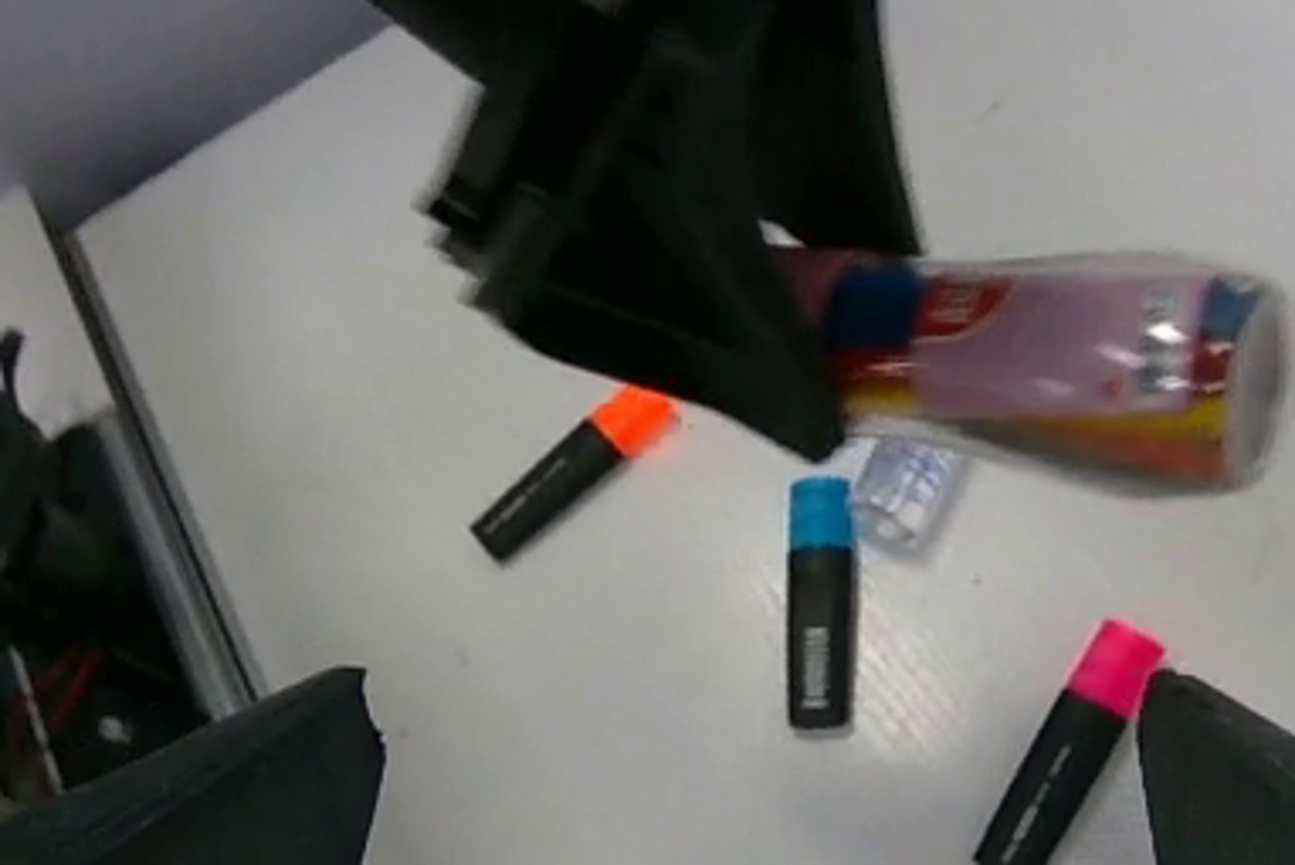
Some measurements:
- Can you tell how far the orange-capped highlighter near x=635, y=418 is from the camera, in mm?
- Looks like 595 mm.
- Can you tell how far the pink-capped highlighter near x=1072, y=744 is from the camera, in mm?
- Looks like 484 mm.
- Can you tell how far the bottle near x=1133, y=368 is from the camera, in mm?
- Looks like 251 mm.
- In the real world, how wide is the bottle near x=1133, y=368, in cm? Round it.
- Probably around 4 cm.
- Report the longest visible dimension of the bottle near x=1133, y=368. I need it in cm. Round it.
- It's about 9 cm long.
